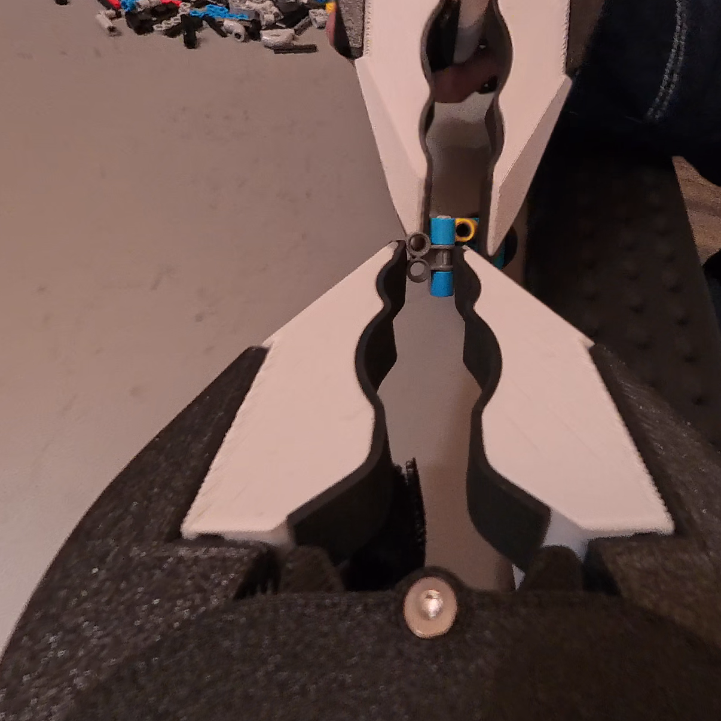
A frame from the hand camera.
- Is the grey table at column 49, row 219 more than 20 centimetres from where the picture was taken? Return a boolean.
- True
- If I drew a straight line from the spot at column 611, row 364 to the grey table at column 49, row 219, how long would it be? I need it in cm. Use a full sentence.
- The distance from the spot at column 611, row 364 to the grey table at column 49, row 219 is 25.3 centimetres.
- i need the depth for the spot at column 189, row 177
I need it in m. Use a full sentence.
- The spot at column 189, row 177 is at a depth of 0.262 metres.
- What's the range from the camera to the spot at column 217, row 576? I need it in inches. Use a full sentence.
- The range from the camera to the spot at column 217, row 576 is 2.6 inches.
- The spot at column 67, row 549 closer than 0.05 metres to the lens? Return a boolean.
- False
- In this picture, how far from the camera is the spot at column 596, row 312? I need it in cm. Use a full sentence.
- The range from the camera to the spot at column 596, row 312 is 21.2 centimetres.
